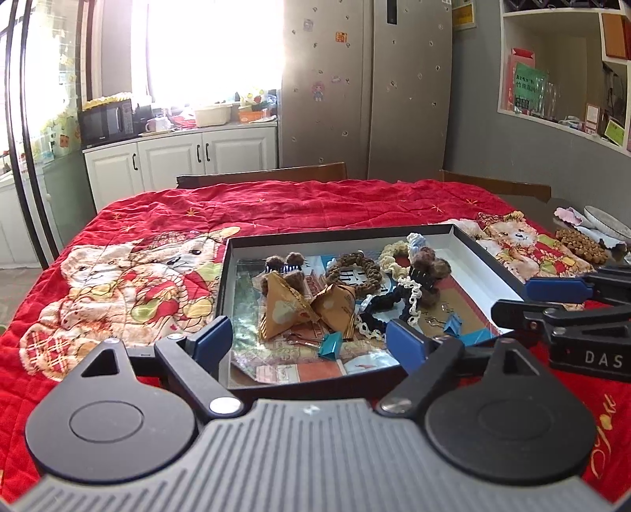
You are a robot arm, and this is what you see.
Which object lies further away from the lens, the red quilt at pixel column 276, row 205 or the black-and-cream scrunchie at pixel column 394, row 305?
red quilt
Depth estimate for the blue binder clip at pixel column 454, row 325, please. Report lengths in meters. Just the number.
0.256
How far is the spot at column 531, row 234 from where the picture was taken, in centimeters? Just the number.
45.2
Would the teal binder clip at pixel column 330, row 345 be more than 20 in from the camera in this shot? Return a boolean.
False
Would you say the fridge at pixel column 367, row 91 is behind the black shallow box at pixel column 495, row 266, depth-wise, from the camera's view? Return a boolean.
True
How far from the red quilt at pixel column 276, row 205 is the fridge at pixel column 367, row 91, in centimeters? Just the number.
106.8
